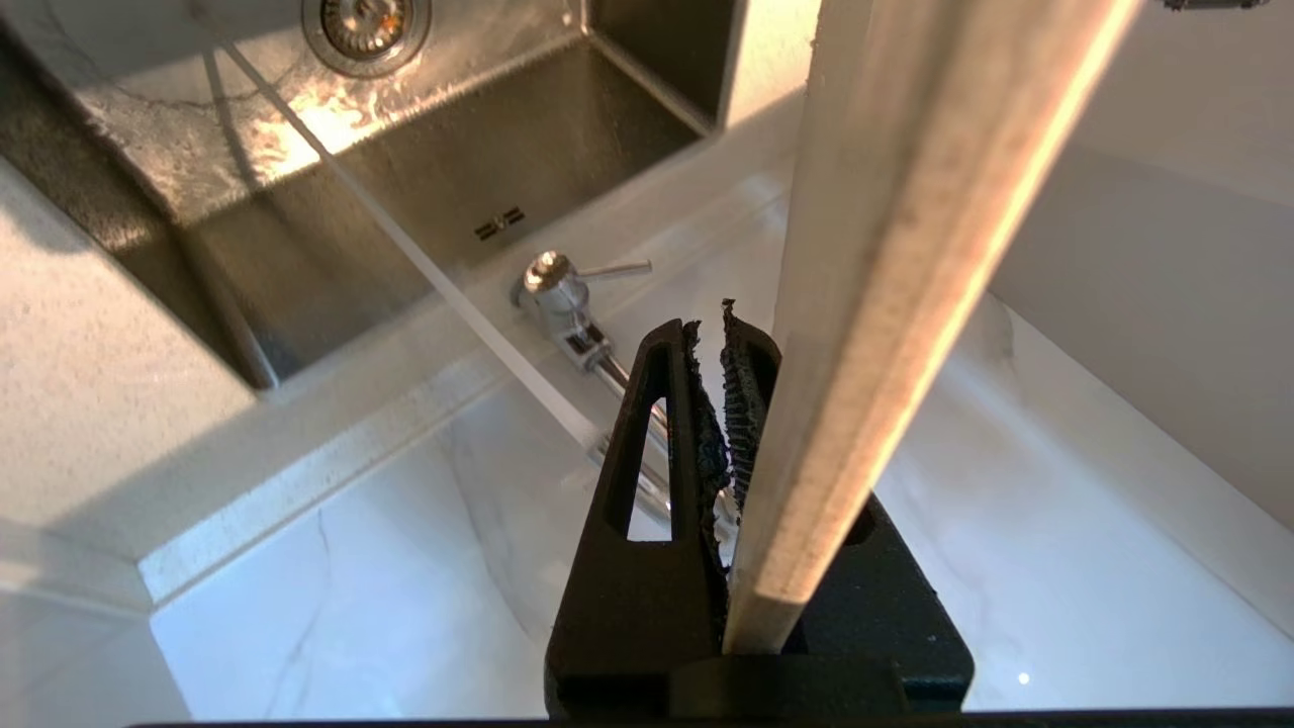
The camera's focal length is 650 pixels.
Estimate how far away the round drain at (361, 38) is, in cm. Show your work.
Physical size ≈ 10.6 cm
Edge pixels: (307, 38), (425, 38)
Apparent size = 425 - 307 = 118 px
Depth = focal length · physical size / apparent size = 650 · 10.6 / 118 = 58.4 cm
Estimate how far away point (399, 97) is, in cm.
65.6
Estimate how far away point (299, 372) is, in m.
0.543
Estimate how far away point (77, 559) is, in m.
0.474
